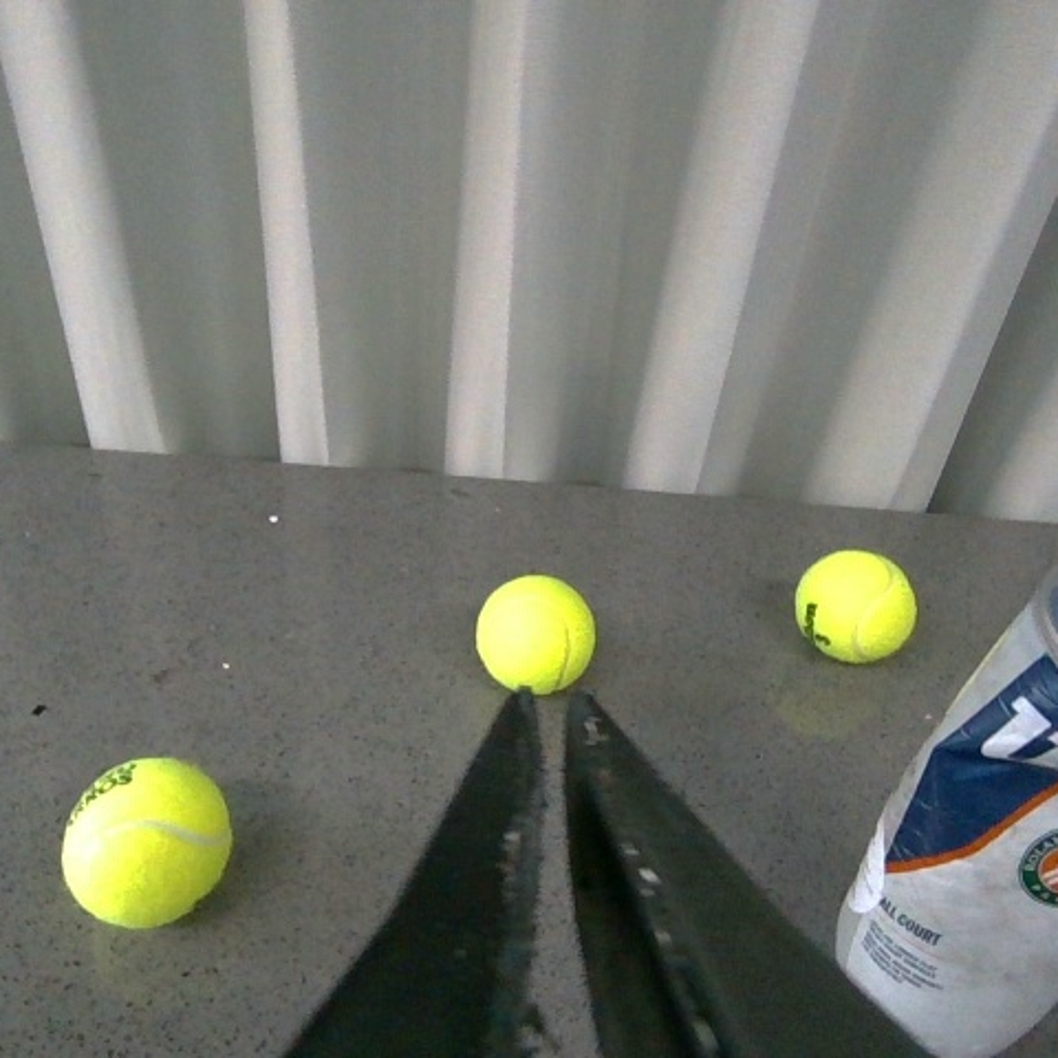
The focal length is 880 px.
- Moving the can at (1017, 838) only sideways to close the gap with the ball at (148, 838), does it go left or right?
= left
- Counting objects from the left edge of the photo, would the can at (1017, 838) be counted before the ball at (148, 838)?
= no
